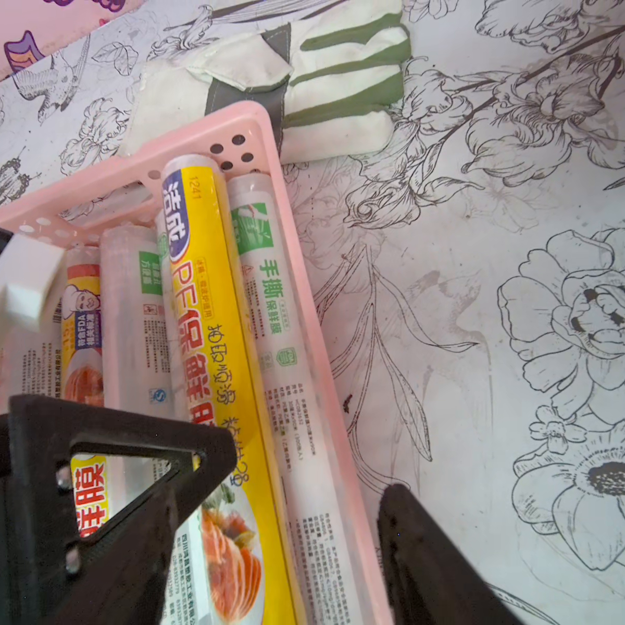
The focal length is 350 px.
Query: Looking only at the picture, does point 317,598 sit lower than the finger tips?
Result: yes
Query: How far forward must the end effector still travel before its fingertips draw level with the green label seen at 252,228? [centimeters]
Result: approx. 15.5 centimeters
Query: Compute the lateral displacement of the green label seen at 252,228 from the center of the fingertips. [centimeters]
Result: 1.9 centimeters left
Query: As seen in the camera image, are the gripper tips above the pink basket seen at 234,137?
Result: no
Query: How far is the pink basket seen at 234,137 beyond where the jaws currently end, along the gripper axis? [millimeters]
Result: approx. 174 millimeters
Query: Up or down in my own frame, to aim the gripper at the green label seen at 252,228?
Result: up
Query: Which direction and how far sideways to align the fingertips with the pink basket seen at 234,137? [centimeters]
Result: 3.0 centimeters left
